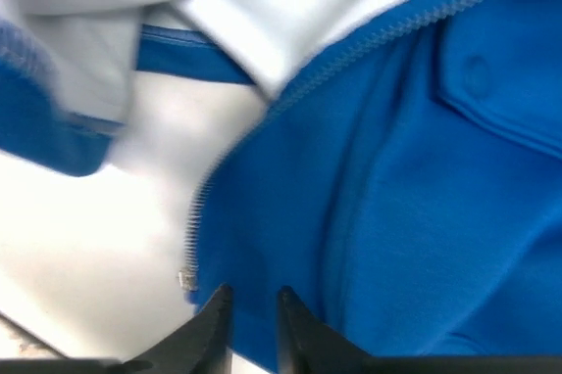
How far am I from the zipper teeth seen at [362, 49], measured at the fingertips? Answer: About 101 millimetres.
